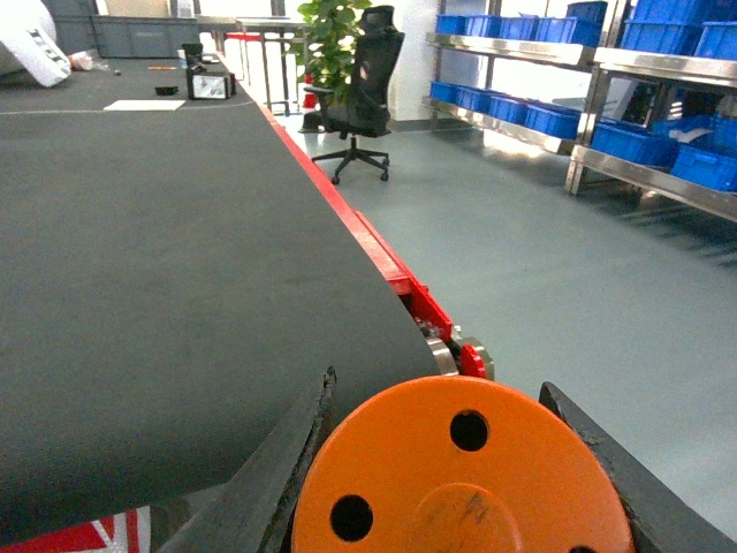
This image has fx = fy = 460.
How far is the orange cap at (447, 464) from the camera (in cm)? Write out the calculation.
True size ~ 4.0 cm
Edge pixels: (313, 464), (599, 464)
Apparent size = 599 - 313 = 286 px
Distance = focal length * true size / apparent size = 460 * 4.0 / 286 = 6.4 cm
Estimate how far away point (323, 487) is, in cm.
6.5
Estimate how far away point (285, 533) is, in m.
0.063
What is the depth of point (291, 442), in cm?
7.3
